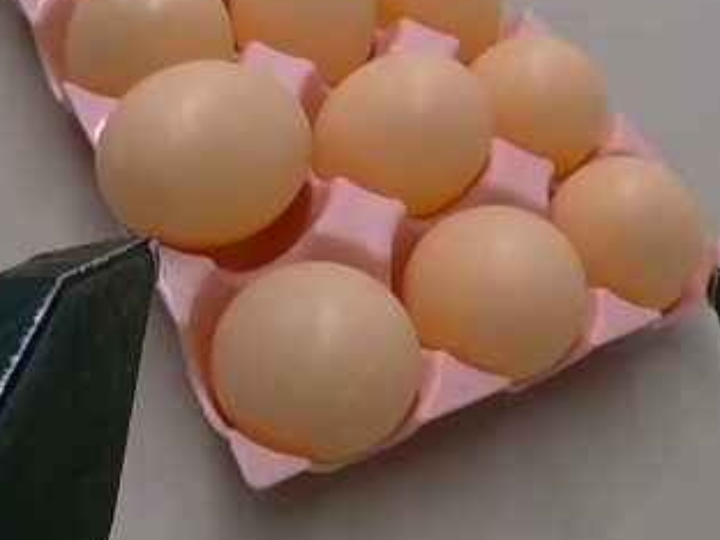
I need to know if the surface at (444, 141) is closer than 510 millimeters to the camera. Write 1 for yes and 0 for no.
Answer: 1
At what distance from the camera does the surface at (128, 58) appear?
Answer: 211 millimeters
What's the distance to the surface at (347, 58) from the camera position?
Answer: 240 millimeters
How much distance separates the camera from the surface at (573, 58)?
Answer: 240 millimeters
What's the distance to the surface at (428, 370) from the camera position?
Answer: 187 millimeters
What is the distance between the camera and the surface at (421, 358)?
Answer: 183 millimeters
